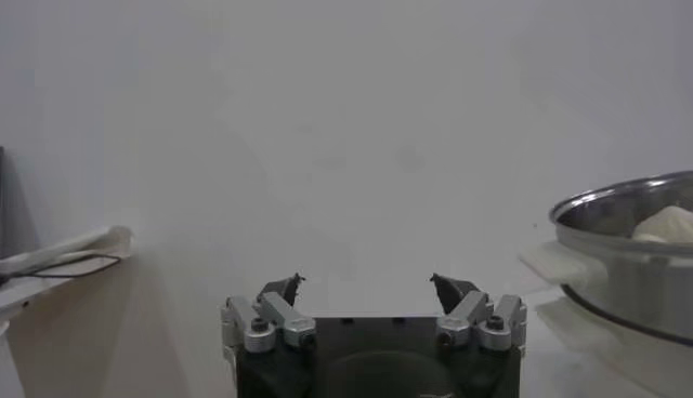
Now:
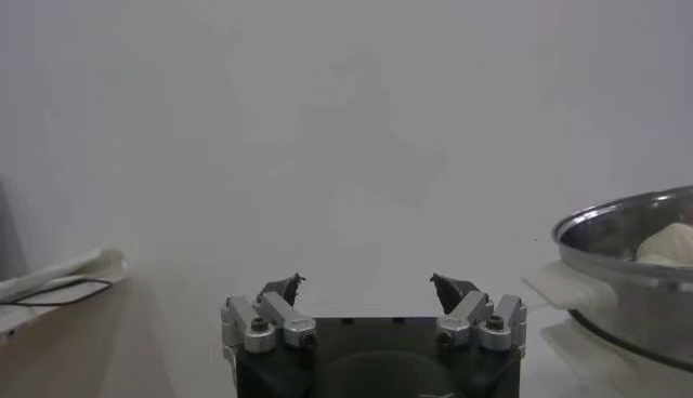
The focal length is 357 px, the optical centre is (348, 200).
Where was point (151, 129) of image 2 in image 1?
[158, 108]
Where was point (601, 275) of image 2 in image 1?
[595, 252]
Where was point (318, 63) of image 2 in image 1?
[325, 44]
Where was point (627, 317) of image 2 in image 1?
[617, 292]
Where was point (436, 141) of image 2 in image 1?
[440, 125]
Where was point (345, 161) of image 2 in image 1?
[350, 143]
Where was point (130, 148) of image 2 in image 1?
[138, 127]
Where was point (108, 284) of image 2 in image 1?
[117, 260]
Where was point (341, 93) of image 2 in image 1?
[347, 75]
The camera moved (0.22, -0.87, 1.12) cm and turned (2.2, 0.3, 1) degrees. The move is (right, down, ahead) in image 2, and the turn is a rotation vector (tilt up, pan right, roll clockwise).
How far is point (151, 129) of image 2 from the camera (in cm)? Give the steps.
Same point in image 1: (158, 108)
Lens distortion: small
Without the rotation = (158, 108) rotated by (-2.2, -0.3, -1) degrees = (156, 126)
Disparity in x = 156 − 151 = 5 px, too small to triangulate
Estimated depth ≈ 63.0 cm
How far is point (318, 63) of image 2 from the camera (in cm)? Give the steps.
Same point in image 1: (325, 44)
Lens distortion: small
Without the rotation = (325, 44) rotated by (-2.2, -0.3, -1) degrees = (321, 60)
Disparity in x = 321 − 318 = 3 px, too small to triangulate
Estimated depth ≈ 63.2 cm
